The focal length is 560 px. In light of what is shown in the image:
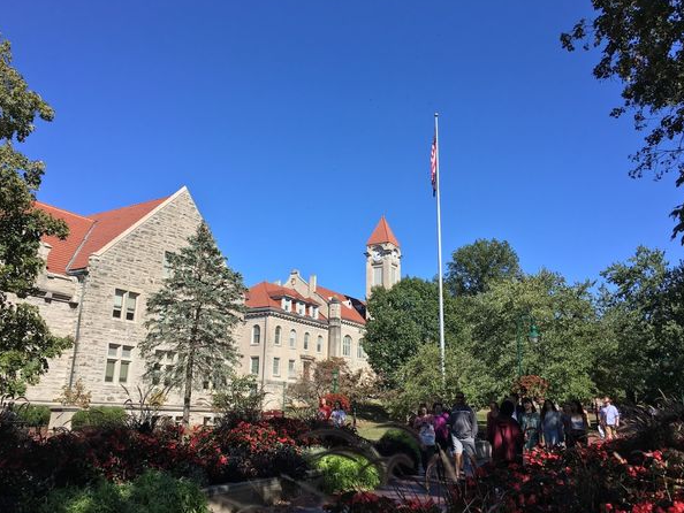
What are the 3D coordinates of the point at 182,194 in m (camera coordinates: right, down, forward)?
(-10.81, -4.17, 38.03)

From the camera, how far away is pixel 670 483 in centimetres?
402

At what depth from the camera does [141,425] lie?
972cm

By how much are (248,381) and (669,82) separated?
2403cm

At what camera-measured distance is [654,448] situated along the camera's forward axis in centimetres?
524

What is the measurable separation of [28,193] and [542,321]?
24514mm

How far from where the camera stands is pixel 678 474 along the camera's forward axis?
163 inches

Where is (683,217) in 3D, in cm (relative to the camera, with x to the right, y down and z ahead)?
(659, -74, 1083)

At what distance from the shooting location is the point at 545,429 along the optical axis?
43.8 feet

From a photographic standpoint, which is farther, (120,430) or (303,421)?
(303,421)

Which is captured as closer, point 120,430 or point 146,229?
point 120,430

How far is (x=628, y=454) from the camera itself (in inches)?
213

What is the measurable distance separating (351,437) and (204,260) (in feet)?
85.9

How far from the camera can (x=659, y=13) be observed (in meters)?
11.2

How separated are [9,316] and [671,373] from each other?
23308mm

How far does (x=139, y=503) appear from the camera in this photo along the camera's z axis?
263 inches

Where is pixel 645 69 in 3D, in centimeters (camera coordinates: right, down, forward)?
(690, -425, 1281)

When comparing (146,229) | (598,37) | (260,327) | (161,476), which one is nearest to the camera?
(161,476)

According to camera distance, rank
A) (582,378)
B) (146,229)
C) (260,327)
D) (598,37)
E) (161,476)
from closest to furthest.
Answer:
(161,476) < (598,37) < (582,378) < (146,229) < (260,327)

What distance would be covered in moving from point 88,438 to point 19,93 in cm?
1009

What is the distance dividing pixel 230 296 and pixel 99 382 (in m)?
9.66

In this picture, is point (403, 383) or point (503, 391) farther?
point (403, 383)

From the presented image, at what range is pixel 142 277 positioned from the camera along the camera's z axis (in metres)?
34.4
